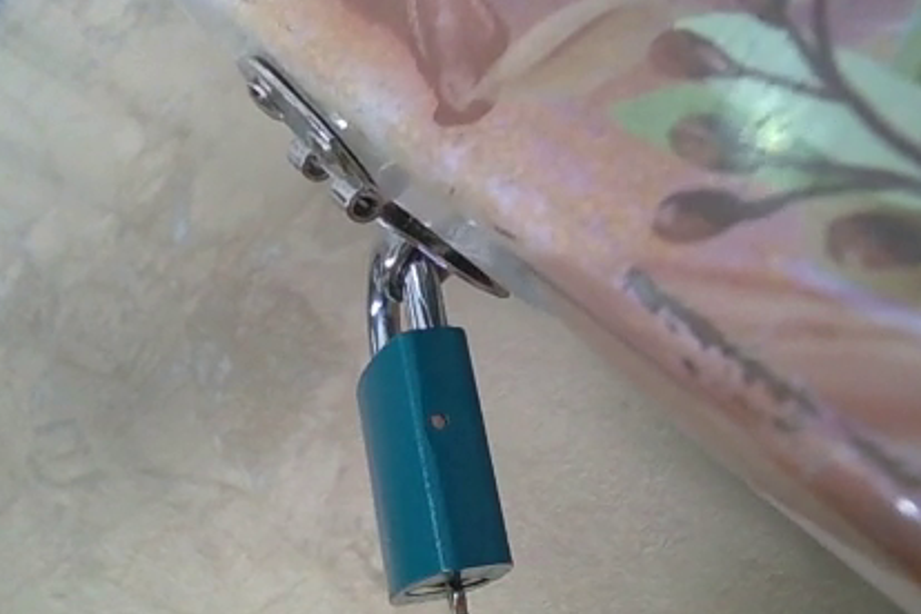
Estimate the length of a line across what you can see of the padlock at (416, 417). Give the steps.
True size ≈ 1.2 cm
Edge pixels: (363, 427), (479, 407)
Size in the image = √((479 − 363)² + (427 − 407)²) = 118 px
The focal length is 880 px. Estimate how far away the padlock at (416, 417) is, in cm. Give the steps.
Depth = focal length × true size ÷ size in the image = 880 × 1.2 ÷ 118 = 8.9 cm
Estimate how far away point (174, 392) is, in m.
0.237
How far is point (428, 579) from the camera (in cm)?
8.1
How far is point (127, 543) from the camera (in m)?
0.225
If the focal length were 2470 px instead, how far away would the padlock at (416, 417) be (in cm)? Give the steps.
Depth = focal length × true size ÷ size in the image = 2470 × 1.2 ÷ 118 = 25.1 cm
